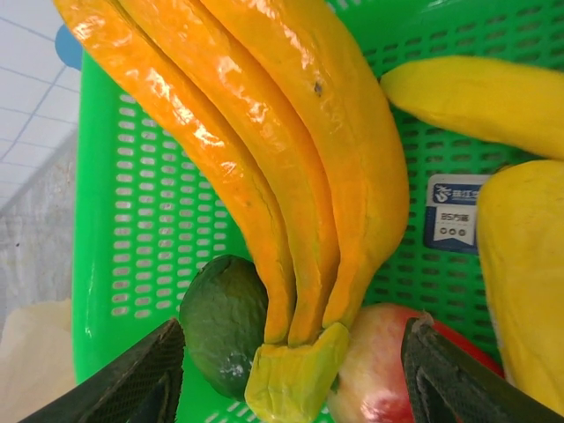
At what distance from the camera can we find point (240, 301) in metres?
0.172

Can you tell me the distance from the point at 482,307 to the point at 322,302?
6.9 cm

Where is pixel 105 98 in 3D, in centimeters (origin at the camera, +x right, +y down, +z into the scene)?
(-9.6, -6.0, 18.2)

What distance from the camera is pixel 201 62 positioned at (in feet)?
0.513

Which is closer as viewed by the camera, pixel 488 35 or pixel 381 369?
pixel 381 369

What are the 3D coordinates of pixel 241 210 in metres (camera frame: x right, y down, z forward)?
(-0.025, -0.001, 0.193)

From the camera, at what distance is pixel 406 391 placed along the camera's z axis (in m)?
0.121

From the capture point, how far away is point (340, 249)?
0.150 m

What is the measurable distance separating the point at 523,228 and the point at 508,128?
1.41 inches

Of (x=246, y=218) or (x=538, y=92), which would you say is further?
(x=246, y=218)

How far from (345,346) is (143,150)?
14.8cm

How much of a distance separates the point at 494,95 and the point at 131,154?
0.173 meters

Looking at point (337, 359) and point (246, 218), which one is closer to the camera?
point (337, 359)

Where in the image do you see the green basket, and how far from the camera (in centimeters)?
(132,220), 19.0 centimeters

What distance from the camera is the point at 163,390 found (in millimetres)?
82

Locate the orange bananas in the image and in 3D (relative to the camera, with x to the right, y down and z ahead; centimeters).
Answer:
(264, 159), at (-1.0, -2.7, 17.5)

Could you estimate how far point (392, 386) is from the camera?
0.122 metres

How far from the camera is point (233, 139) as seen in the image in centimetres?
18.1

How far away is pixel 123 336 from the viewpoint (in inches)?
7.40
